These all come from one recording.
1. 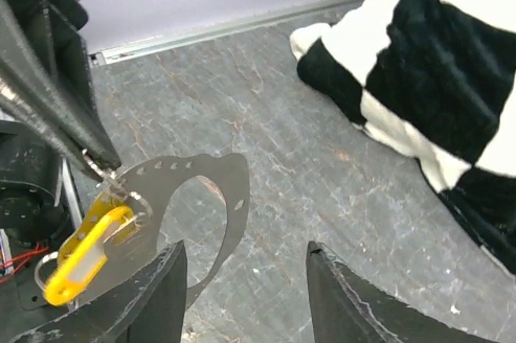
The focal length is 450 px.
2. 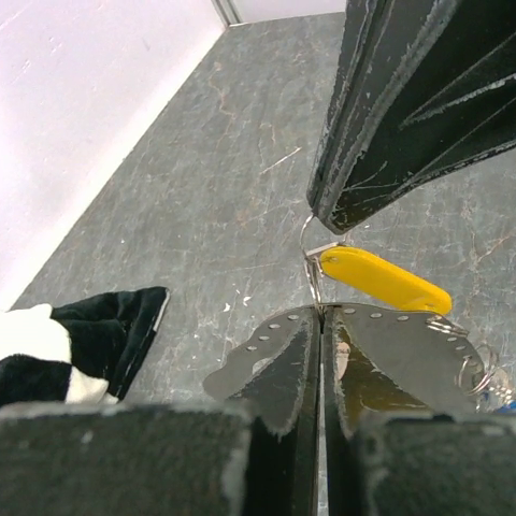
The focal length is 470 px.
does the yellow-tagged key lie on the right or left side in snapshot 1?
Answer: left
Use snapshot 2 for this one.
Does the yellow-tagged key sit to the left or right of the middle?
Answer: right
